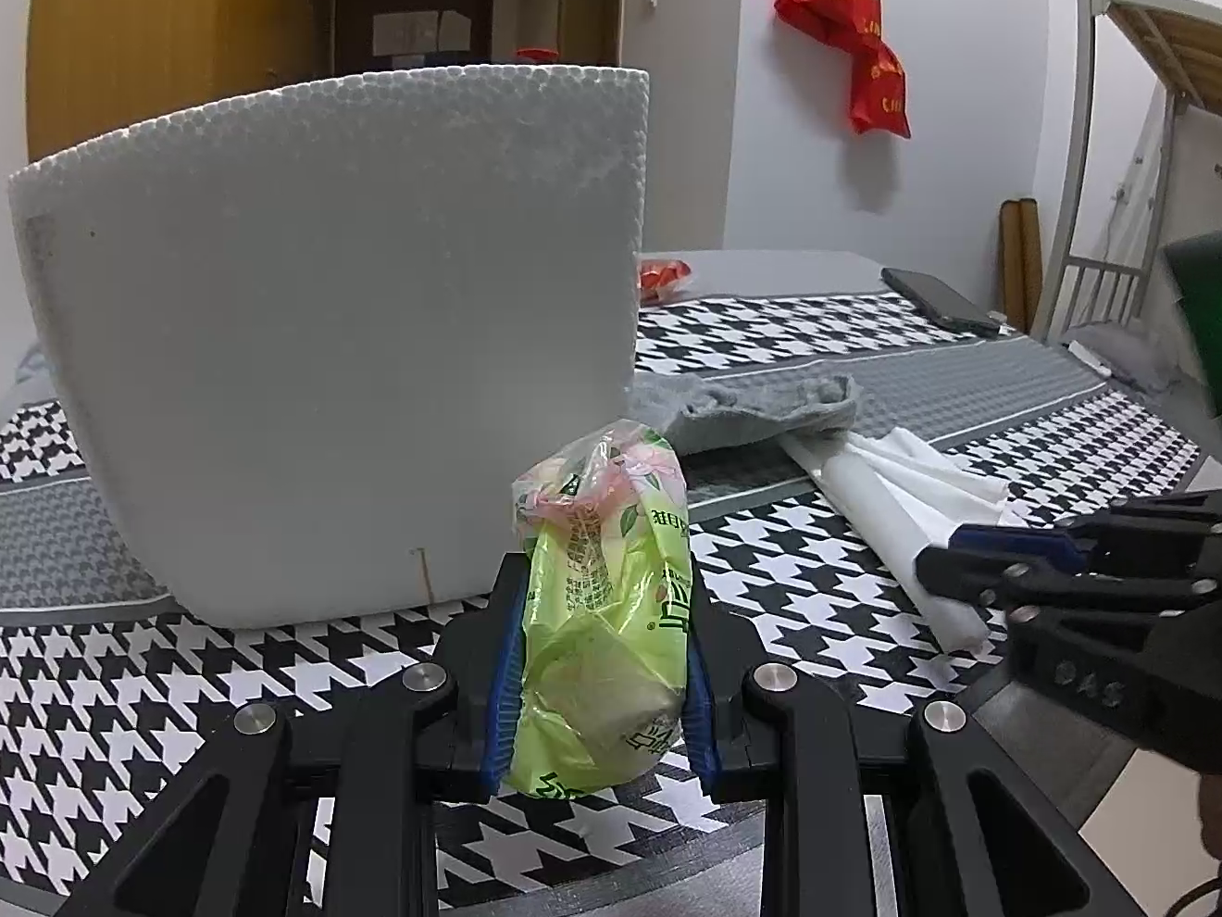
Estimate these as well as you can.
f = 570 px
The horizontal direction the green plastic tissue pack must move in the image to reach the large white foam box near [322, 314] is left.
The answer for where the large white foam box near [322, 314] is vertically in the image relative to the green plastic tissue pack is up.
